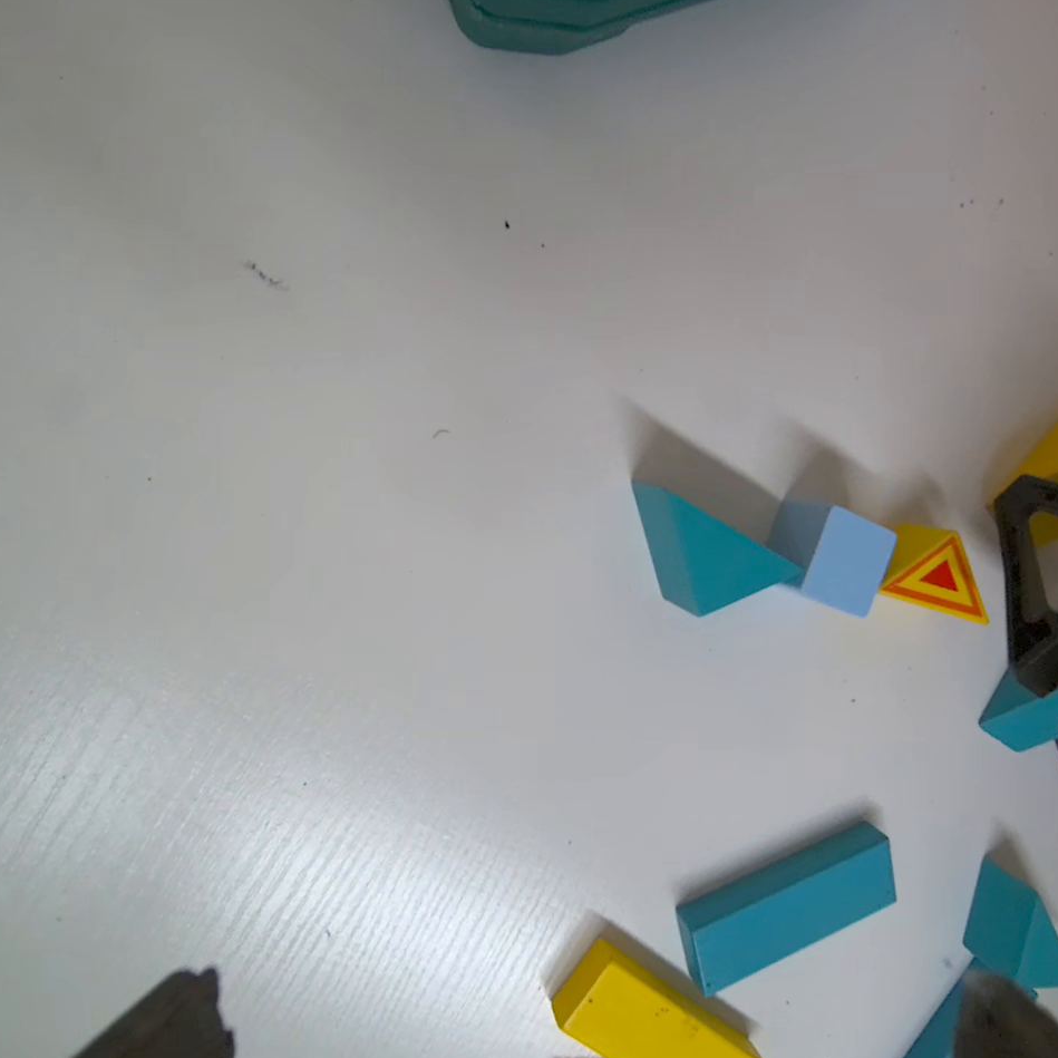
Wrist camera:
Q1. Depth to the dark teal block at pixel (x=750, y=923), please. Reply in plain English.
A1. The range from the camera to the dark teal block at pixel (x=750, y=923) is 28.3 centimeters.

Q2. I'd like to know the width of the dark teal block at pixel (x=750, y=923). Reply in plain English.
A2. For the dark teal block at pixel (x=750, y=923), the width is 3.3 centimeters.

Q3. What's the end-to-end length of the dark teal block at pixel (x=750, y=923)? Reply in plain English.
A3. At its longest, the dark teal block at pixel (x=750, y=923) measures roughly 9.1 centimeters.

